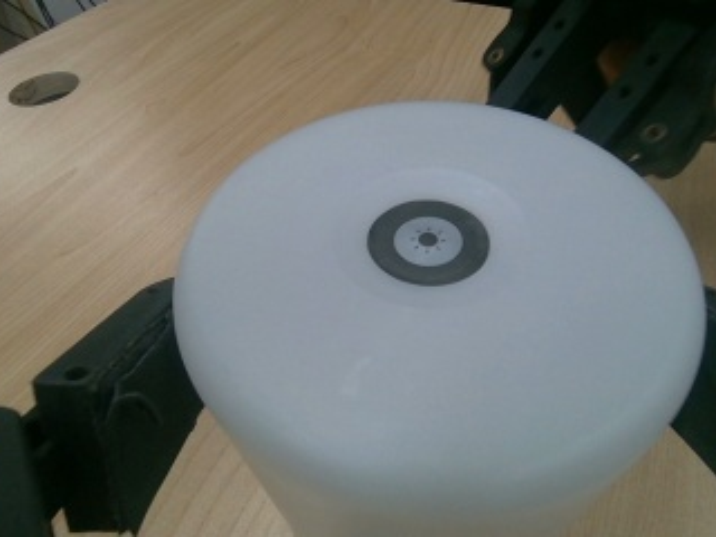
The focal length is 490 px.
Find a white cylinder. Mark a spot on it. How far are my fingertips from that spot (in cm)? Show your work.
Where the fingertips would meet: at (413, 296), depth ≈ 11.2 cm
White cylinder: at (439, 307), depth ≈ 5.9 cm
Ahead = object depth − fingertip depth = 5.9 − 11.2 = -5.3 cm
Right of the fingertips ≈ -0.2 cm
Down from the fingertips ≈ -0.2 cm
Straight-line distance = √(ahead² + right² + down²) = √((-5.3)² + (-0.2)² + (-0.2)²) = 5.3 cm
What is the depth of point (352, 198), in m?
0.074
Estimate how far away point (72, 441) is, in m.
0.061
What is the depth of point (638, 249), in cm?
6.5
